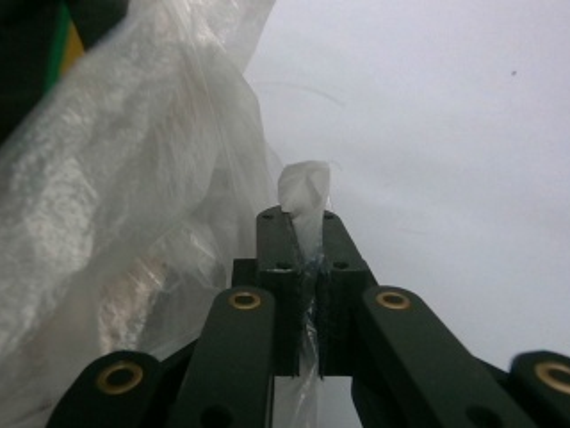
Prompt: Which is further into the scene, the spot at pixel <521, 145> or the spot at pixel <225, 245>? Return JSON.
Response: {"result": "spot at pixel <521, 145>"}

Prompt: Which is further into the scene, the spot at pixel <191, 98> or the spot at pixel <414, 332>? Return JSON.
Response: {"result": "spot at pixel <191, 98>"}

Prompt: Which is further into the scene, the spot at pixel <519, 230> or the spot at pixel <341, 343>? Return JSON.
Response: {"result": "spot at pixel <519, 230>"}

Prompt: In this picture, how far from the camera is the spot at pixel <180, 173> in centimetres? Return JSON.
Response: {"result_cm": 15.2}

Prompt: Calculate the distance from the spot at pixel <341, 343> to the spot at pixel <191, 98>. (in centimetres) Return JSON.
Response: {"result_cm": 12.4}

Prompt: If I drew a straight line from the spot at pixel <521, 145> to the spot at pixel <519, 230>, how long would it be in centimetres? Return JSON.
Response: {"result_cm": 4.7}

